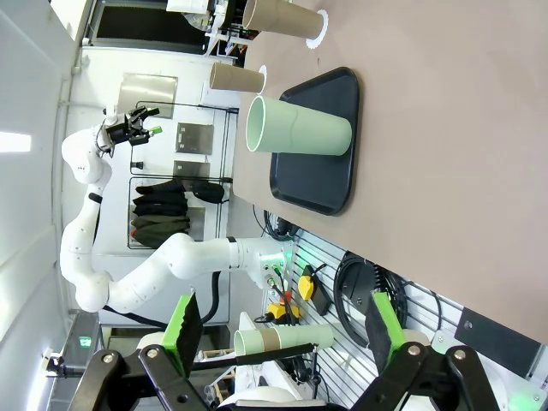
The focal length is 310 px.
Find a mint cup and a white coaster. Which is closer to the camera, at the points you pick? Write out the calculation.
Mint cup: at (280, 126), depth ≈ 43.4 cm
White coaster: at (312, 43), depth ≈ 61.5 cm
Depths: 43.4 < 61.5
Closer: mint cup
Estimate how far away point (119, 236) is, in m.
4.008
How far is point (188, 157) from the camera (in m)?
4.232
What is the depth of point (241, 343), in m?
0.700
